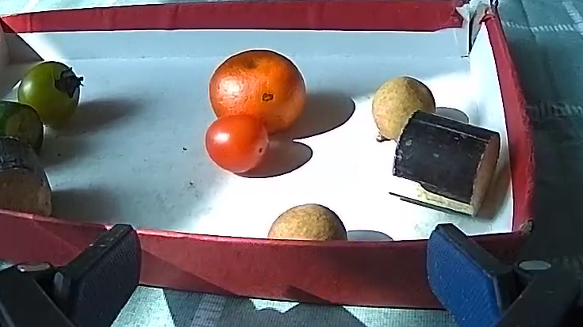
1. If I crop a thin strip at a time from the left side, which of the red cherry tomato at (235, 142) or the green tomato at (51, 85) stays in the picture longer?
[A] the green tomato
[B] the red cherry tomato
B
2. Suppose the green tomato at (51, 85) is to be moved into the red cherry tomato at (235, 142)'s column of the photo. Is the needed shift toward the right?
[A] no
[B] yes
B
